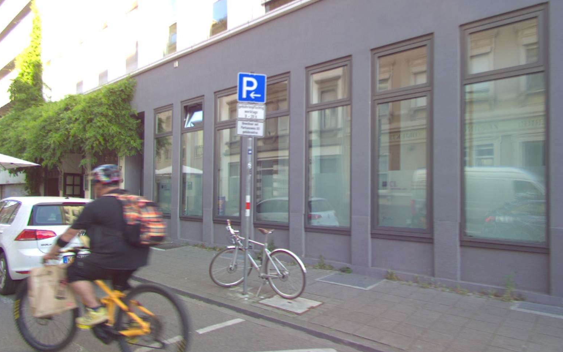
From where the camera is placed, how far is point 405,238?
5872mm

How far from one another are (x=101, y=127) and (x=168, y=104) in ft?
7.98

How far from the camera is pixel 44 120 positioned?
13088mm

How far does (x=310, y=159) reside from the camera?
23.7 ft

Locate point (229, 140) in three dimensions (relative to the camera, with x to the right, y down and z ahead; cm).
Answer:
(-136, -89, 956)

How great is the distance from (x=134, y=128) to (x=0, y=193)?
19.0 metres

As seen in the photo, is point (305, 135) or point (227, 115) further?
point (227, 115)

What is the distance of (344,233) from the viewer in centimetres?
662

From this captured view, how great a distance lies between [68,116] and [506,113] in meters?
12.5

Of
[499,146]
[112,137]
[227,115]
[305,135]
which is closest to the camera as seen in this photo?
[499,146]

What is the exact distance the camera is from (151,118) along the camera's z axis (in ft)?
36.4

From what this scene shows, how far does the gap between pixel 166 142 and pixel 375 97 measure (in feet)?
28.0

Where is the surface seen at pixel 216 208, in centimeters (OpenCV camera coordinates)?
(-159, 78, 903)

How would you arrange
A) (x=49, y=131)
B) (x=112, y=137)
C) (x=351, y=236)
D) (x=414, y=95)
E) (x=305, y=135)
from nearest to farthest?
1. (x=414, y=95)
2. (x=351, y=236)
3. (x=305, y=135)
4. (x=112, y=137)
5. (x=49, y=131)

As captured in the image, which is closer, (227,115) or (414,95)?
(414,95)

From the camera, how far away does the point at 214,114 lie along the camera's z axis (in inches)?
359

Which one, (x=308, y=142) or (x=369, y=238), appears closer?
(x=369, y=238)

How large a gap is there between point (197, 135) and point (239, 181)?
9.88 ft

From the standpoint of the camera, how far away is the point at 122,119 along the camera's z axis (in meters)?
11.8

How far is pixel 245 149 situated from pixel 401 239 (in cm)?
399

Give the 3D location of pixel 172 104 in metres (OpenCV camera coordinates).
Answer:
(-3.09, -1.98, 10.40)

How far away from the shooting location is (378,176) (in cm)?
623

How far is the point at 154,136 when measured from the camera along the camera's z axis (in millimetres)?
11022
